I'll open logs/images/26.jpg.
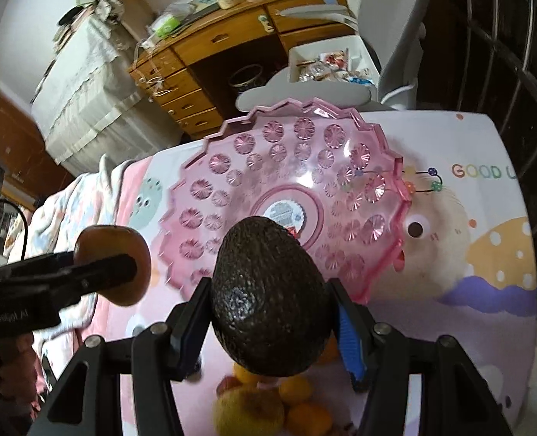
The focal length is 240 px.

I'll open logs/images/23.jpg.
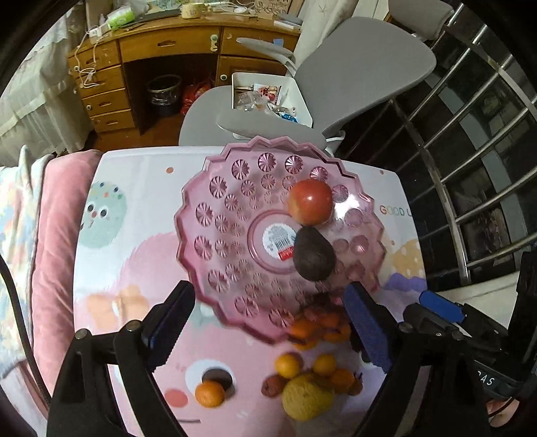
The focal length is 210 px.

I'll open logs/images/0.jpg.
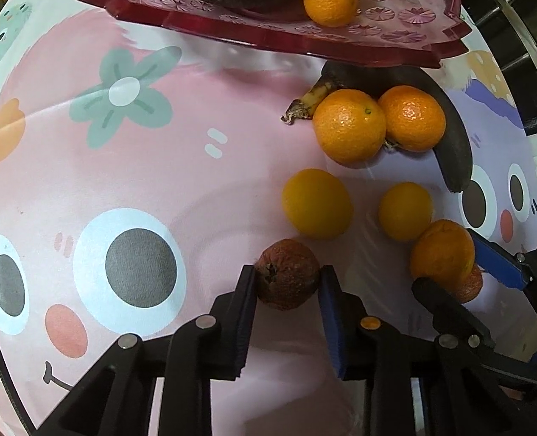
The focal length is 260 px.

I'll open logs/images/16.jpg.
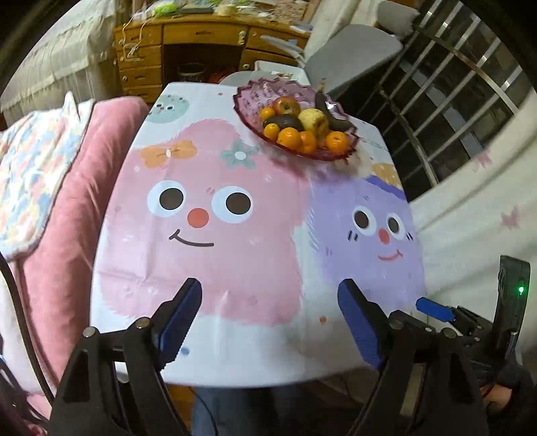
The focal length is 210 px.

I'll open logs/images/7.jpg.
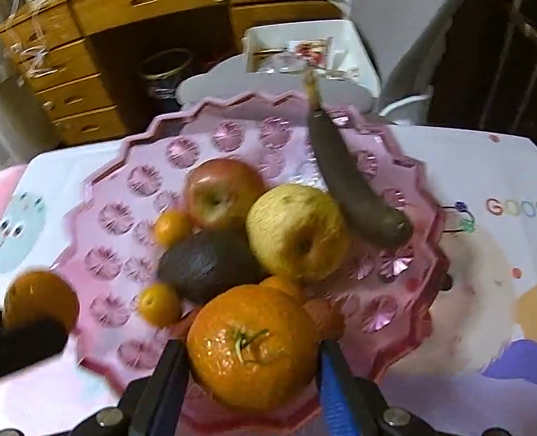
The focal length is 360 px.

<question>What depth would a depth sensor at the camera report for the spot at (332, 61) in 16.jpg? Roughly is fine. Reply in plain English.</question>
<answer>From where the picture was taken, the spot at (332, 61) in 16.jpg is about 62 centimeters away.</answer>
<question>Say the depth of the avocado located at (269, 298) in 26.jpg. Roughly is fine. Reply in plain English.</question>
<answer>The camera sees the avocado located at (269, 298) in 26.jpg at a depth of 9 centimeters.</answer>
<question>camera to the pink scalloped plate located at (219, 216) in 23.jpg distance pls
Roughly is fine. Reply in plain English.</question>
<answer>The pink scalloped plate located at (219, 216) in 23.jpg lies at roughly 27 centimeters from the camera.</answer>
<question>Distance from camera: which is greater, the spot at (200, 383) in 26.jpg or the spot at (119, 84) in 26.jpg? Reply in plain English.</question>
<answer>As for the spot at (200, 383) in 26.jpg and the spot at (119, 84) in 26.jpg, the farther away is the spot at (119, 84) in 26.jpg.</answer>
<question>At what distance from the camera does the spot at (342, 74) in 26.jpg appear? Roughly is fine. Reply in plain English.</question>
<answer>The spot at (342, 74) in 26.jpg has a depth from the camera of 60 centimeters.</answer>
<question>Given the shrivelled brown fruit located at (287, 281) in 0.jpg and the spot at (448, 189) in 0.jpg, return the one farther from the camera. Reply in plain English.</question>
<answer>Checking the shrivelled brown fruit located at (287, 281) in 0.jpg against the spot at (448, 189) in 0.jpg, the farther from the camera turns out to be the spot at (448, 189) in 0.jpg.</answer>
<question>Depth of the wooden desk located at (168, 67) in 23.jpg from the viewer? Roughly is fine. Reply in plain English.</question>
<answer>The camera is separated from the wooden desk located at (168, 67) in 23.jpg by 96 centimeters.</answer>
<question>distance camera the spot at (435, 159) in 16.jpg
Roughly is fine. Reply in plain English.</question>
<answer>The scene depth at the spot at (435, 159) in 16.jpg is 47 centimeters.</answer>
